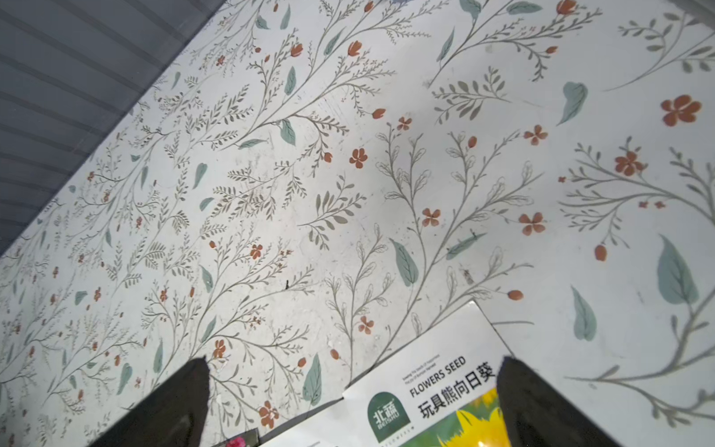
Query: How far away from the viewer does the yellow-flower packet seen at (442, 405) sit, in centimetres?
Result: Approx. 19.4 centimetres
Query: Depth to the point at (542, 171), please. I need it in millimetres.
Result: Approx. 191 millimetres
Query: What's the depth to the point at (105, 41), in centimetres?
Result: Approx. 41.8 centimetres
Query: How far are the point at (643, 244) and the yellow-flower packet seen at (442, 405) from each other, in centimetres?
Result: Approx. 14.4 centimetres
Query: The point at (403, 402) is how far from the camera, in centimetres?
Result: Approx. 20.5 centimetres
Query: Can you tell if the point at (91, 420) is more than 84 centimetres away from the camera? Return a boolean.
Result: False
